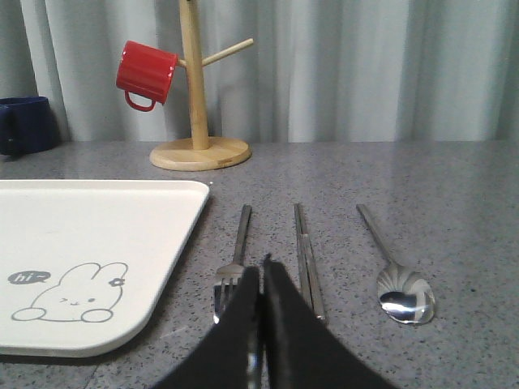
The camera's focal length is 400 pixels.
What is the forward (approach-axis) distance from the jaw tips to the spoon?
approx. 12.9cm
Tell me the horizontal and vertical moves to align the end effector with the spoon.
right by 9.7cm, down by 9.5cm
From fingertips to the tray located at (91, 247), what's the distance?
approx. 27.3cm
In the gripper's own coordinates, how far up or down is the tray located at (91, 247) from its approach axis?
down by 10.1cm
